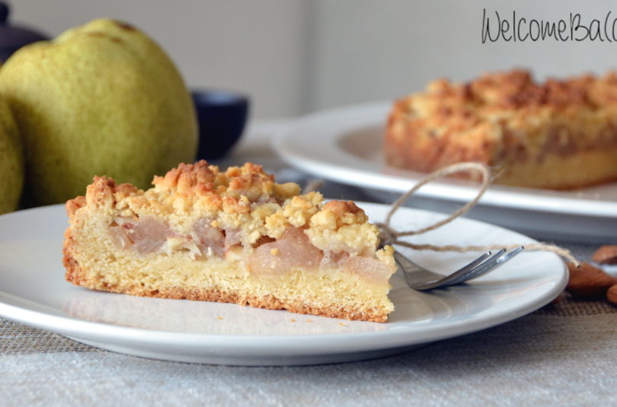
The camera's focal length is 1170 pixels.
> Which of these is closer to the viewer: the point at (114, 124) or the blue ceramic bowl at pixel (218, 121)?
the point at (114, 124)
> Which of the beige string at pixel (439, 173) and the point at (296, 235) is at the front, depth-wise?
the point at (296, 235)
> How far is the blue ceramic bowl at pixel (218, 121) located from the beige string at pixel (439, 173) in centimetres?
20.7 cm
> Distance of the slice of crumb cake at pixel (230, 243) relative to the silver fork at pixel (455, 278) in centimetres?
7.6 cm
> What's the camera depth reading for the silver fork at pixel (455, 278) in centimetres?
39.1 cm
